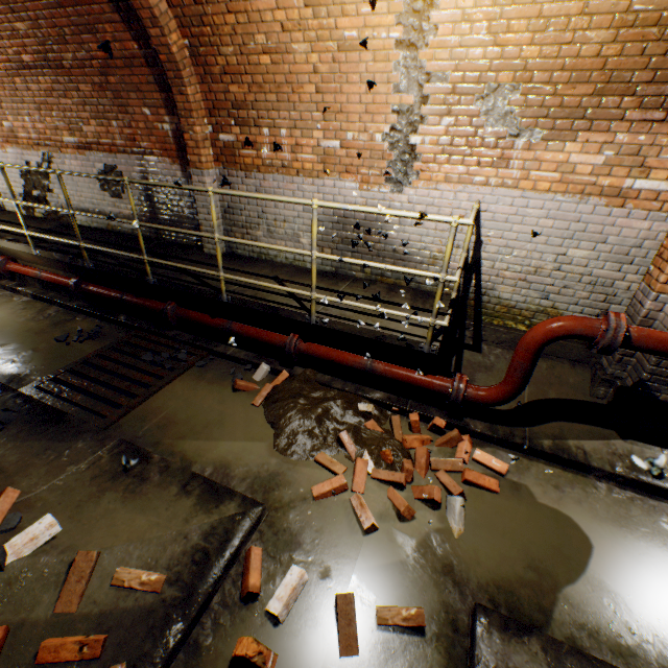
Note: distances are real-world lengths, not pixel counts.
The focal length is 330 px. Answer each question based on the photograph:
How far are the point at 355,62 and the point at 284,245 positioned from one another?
96.2 inches

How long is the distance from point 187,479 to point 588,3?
514cm

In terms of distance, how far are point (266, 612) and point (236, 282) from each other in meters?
3.60

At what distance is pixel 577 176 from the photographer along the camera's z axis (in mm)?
3428

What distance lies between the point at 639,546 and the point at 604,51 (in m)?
4.15

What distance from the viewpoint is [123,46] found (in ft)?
14.5

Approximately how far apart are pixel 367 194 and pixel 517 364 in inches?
108

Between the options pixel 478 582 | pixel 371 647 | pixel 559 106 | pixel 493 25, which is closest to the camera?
pixel 371 647

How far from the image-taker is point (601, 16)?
271 centimetres

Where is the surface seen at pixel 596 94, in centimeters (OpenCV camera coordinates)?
(239, -219, 305)

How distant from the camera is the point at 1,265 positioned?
19.8 feet

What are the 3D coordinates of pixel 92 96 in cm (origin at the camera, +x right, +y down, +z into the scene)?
(-376, -370, 520)

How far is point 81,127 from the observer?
564 cm

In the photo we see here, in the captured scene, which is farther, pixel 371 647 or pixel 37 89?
pixel 37 89

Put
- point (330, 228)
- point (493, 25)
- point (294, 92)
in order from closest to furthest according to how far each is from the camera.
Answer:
point (493, 25) < point (294, 92) < point (330, 228)

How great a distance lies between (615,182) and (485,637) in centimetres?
408

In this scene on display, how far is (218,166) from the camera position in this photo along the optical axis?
4992 mm

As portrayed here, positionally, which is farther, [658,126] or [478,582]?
[658,126]

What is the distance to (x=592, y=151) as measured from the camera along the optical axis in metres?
3.29

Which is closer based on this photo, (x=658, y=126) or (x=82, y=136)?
(x=658, y=126)

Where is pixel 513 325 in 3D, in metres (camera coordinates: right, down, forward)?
(2.35, -0.12, 4.39)

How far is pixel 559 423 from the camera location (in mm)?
3693

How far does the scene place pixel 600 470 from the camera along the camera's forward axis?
3248 mm
